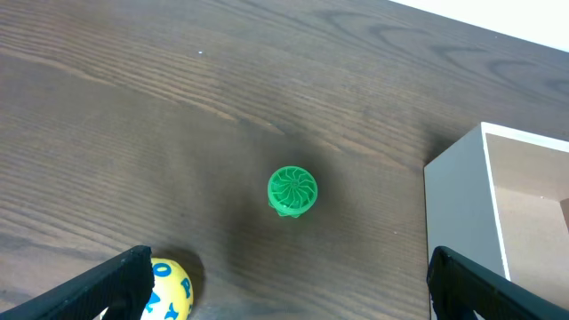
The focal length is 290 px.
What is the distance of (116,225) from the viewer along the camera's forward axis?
280 mm

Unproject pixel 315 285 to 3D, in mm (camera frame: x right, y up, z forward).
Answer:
(27, -122, 281)

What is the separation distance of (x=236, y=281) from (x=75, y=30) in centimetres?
39.3

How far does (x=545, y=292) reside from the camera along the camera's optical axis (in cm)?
30.7

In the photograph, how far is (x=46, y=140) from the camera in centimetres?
31.0

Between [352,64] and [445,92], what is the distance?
0.147 meters

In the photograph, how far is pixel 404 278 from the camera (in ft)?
0.970

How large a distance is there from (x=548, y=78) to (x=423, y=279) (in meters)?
0.439

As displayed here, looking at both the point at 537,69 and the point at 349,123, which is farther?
the point at 537,69

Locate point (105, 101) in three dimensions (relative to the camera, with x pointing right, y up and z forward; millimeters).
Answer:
(-217, 70, 342)

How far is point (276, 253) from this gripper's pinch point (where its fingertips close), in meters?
0.203

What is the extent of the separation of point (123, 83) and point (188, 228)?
20.9 cm

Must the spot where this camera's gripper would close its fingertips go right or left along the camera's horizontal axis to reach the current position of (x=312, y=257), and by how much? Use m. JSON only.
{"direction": "right", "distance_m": 0.027}

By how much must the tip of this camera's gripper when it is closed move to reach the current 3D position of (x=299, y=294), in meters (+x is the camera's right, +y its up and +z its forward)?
(0.012, -0.094, 0.180)

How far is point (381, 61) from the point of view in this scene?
17.44 inches

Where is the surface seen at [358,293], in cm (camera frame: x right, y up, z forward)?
(7.0, -13.1, 28.3)

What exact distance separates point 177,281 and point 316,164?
0.193 m

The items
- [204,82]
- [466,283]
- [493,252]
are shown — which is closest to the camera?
[466,283]

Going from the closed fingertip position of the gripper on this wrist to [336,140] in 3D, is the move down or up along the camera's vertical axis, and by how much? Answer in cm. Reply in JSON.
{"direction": "up", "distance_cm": 6.0}

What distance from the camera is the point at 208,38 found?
0.414 metres

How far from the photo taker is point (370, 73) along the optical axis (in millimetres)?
427

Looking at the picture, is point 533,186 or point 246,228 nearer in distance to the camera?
point 246,228

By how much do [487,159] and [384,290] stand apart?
15.7cm

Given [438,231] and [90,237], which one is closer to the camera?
[90,237]

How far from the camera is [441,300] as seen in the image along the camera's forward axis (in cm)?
9.0

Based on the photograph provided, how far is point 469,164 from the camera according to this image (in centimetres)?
27.3

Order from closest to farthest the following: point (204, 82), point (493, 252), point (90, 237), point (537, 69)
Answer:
point (493, 252)
point (90, 237)
point (204, 82)
point (537, 69)
